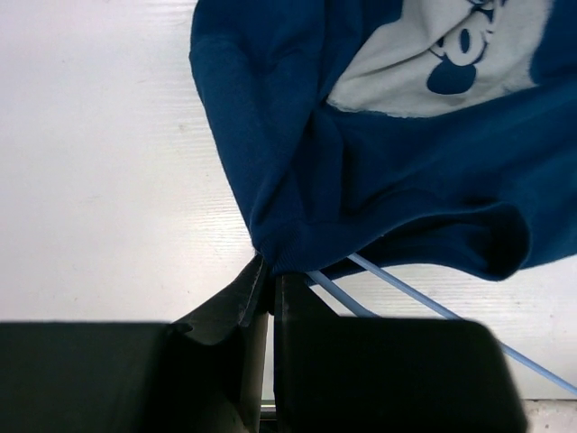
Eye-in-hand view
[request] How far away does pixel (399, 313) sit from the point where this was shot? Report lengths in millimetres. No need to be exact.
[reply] Around 322 millimeters
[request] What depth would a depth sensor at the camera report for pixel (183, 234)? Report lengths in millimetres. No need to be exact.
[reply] Around 300 millimeters
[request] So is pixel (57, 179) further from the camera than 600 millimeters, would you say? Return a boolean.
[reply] False
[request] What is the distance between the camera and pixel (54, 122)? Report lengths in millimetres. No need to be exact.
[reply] Around 266 millimeters
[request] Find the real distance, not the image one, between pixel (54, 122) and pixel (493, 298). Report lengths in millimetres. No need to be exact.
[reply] Around 392 millimeters
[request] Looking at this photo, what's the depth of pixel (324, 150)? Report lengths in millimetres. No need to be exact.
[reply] Around 229 millimeters
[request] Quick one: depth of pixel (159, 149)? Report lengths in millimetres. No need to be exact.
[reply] Around 271 millimeters
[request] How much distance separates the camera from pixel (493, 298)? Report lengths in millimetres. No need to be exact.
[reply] Around 311 millimeters
